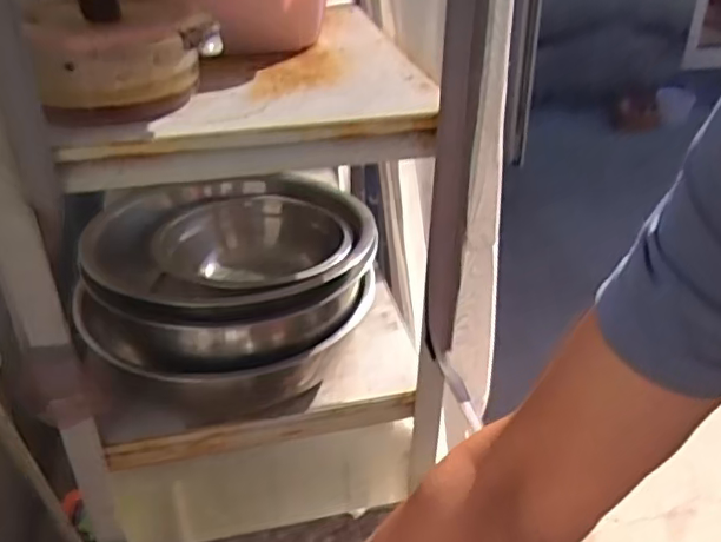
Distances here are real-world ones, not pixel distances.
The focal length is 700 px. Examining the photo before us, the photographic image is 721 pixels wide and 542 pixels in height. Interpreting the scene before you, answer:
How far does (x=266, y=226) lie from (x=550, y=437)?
44.4cm

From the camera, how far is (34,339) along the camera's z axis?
0.538 m

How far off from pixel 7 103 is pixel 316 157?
20.9cm

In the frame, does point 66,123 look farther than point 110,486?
No

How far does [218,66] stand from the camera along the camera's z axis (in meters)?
0.551

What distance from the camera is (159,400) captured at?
2.069 ft

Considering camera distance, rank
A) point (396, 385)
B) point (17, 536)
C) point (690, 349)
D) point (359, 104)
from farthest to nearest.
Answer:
point (17, 536) → point (396, 385) → point (359, 104) → point (690, 349)

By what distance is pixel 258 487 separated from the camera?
0.745 m

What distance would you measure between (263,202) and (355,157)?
0.736 ft

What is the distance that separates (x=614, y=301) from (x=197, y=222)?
483 mm

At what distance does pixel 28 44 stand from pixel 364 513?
51.7 cm

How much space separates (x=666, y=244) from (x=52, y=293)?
42.2cm

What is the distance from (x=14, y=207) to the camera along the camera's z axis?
1.553 feet

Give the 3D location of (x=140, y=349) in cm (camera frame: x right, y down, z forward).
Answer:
(-19.1, 6.8, 60.5)

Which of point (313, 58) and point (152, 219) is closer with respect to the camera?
point (313, 58)

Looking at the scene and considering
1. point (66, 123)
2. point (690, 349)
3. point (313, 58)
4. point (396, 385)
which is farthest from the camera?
point (396, 385)

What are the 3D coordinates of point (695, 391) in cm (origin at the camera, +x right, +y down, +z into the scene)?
(14.6, 5.3, 30.3)

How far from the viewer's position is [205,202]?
0.734 m

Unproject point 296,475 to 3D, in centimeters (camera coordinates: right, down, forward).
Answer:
(-7.0, 22.2, 75.5)

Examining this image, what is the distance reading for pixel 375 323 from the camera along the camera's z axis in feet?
2.540

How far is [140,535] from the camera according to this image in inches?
28.78

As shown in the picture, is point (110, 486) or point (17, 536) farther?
point (17, 536)

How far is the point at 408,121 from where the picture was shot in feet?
1.705
